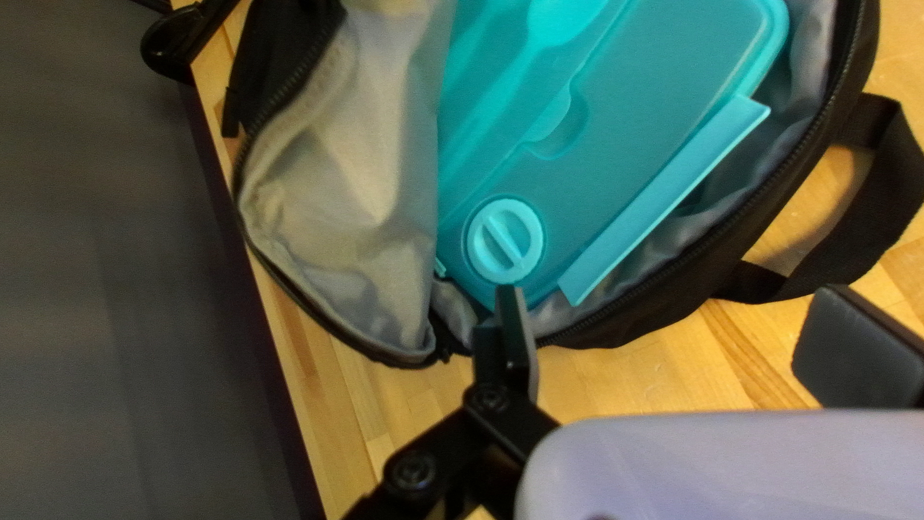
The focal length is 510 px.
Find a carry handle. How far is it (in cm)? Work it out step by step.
Location: (887, 201)
Endpoints: (781, 300), (909, 127)
Size in pixels = sqrt((909 - 781)^2 + (300 - 127)^2) = 215 px
Physical size ≈ 9.9 cm
Depth = focal length * physical size / size in pixels = 510 * 9.9 / 215 = 23.5 cm
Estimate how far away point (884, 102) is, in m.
0.24
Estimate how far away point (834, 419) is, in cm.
8.0
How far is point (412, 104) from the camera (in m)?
0.21
